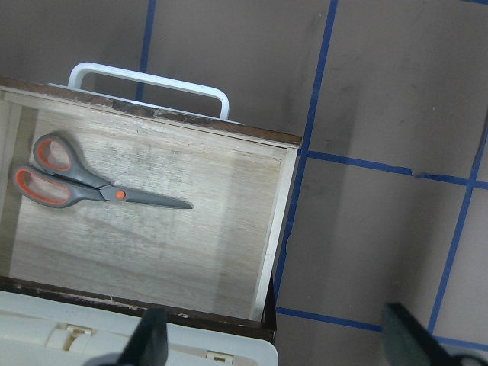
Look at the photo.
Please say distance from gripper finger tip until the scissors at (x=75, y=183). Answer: 31.2 cm.
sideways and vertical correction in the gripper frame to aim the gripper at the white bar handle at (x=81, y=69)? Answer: 17.9 cm to the left, 15.3 cm up.
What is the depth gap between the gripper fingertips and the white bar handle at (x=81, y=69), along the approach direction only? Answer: 21.2 cm.
